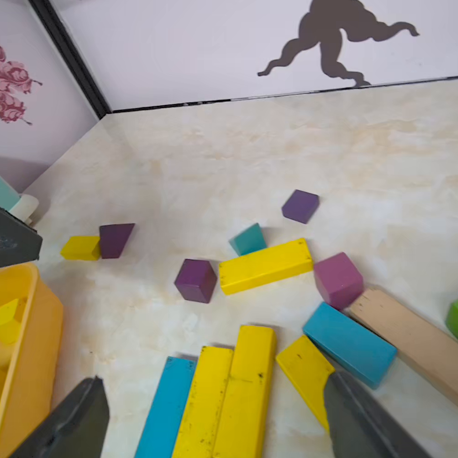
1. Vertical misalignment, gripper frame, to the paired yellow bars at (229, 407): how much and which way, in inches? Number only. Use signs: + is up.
-5.1
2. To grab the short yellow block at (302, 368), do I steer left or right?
right
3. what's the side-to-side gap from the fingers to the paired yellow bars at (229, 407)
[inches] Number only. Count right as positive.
+0.4
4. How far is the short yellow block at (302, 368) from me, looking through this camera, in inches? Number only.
8.9
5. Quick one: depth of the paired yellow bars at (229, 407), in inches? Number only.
8.9
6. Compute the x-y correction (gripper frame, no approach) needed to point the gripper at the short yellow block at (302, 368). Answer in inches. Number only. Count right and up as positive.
[+2.5, -4.1]
